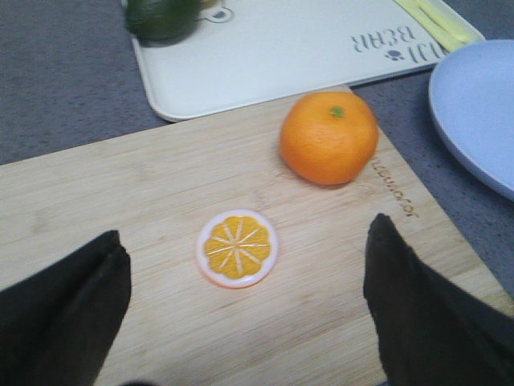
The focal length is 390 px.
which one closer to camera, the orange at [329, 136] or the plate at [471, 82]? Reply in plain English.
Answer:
The orange, by the look of it.
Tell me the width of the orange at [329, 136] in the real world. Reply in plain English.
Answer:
Somewhere near 7.2 cm.
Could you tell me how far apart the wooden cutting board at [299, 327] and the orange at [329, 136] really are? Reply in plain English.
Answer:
Approximately 12.9 cm.
